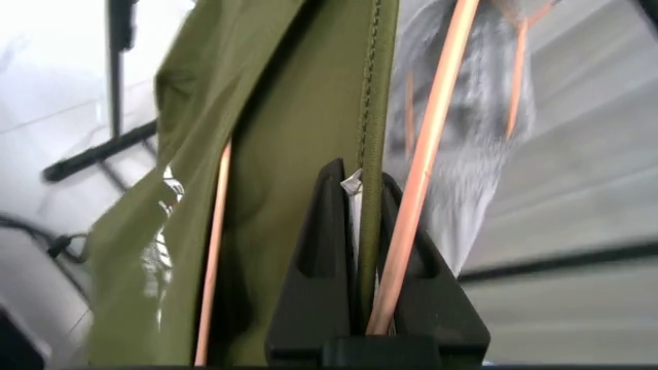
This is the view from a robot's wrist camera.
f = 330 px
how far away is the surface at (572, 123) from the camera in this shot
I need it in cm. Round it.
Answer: 77
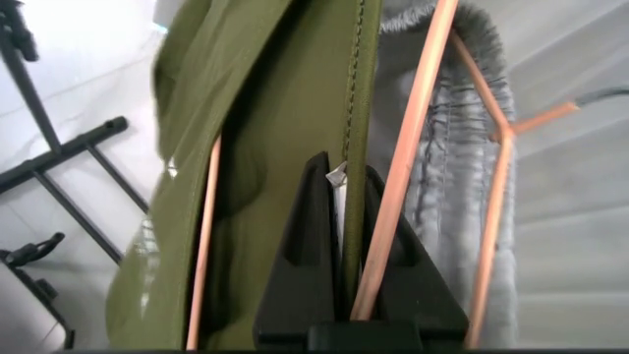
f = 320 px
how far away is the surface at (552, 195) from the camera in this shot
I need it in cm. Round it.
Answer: 70
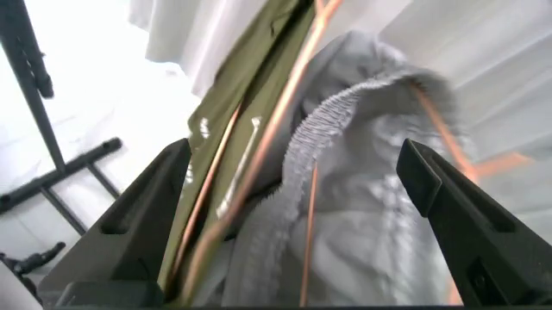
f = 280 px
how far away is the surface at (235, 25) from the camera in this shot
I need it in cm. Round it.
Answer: 94
